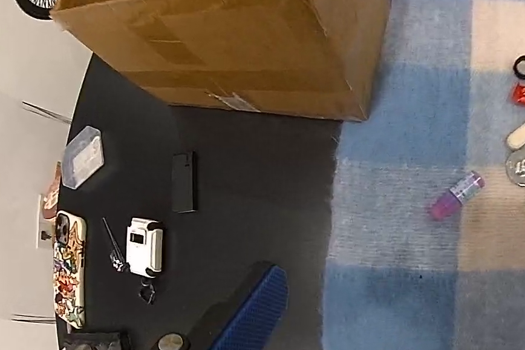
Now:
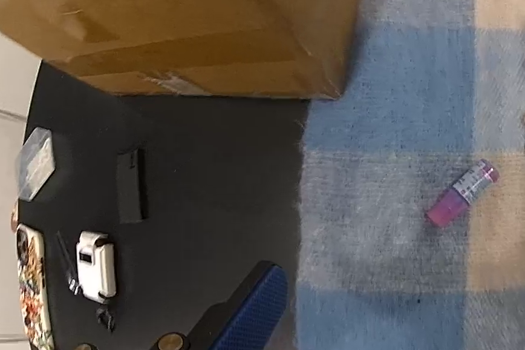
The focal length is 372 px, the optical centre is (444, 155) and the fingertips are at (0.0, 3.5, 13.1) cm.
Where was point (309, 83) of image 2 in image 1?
[344, 109]
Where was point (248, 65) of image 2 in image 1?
[302, 93]
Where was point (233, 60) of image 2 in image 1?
[291, 88]
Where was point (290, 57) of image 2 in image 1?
[336, 91]
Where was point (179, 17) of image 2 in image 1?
[262, 57]
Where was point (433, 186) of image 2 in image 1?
[434, 189]
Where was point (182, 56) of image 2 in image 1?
[250, 82]
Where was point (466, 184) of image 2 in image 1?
[459, 188]
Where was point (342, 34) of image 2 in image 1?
[370, 72]
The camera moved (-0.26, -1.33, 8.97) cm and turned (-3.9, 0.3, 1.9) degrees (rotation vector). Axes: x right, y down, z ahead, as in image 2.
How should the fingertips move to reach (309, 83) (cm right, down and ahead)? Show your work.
Same point in image 1: (344, 109)
Lens distortion: too large to triangulate
Estimated depth ≈ 24.3 cm
Right of the camera ≈ -9.3 cm
Down from the camera ≈ -5.0 cm
Offset = (right, down, depth) - fingertips = (-9.3, -5.0, 24.3) - (0.0, 3.5, 13.1) = (-9.3, -8.5, 11.2) cm
If I closed now, would that point be between the fingertips? no
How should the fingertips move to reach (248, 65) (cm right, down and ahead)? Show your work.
Same point in image 1: (302, 93)
Lens distortion: too large to triangulate
Estimated depth ≈ 20.6 cm
Right of the camera ≈ -12.3 cm
Down from the camera ≈ -5.7 cm
Offset = (right, down, depth) - fingertips = (-12.3, -5.7, 20.6) - (0.0, 3.5, 13.1) = (-12.3, -9.2, 7.5) cm
If I closed now, would that point be between the fingertips? no
